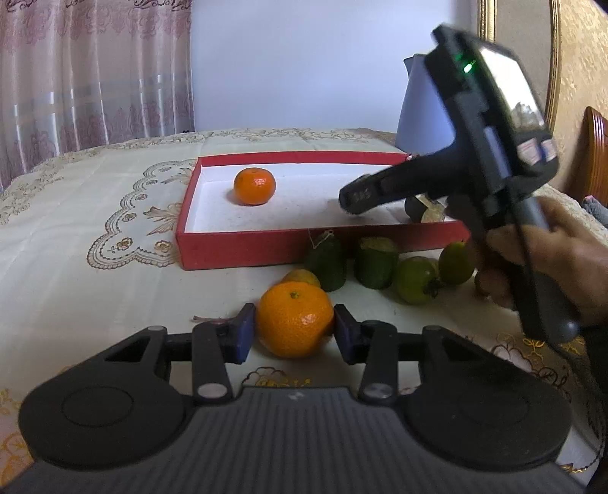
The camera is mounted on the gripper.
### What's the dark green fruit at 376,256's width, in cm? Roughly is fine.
The width across the dark green fruit at 376,256 works out to 3 cm.

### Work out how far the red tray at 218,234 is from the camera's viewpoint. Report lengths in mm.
In camera coordinates, the red tray at 218,234 has a depth of 195 mm.

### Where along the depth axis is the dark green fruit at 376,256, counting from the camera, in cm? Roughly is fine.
From where the picture was taken, the dark green fruit at 376,256 is about 19 cm away.

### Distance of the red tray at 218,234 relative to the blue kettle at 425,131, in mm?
The Euclidean distance from the blue kettle at 425,131 to the red tray at 218,234 measures 506 mm.

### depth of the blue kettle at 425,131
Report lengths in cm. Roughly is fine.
Along the camera's viewing axis, the blue kettle at 425,131 is 51 cm out.

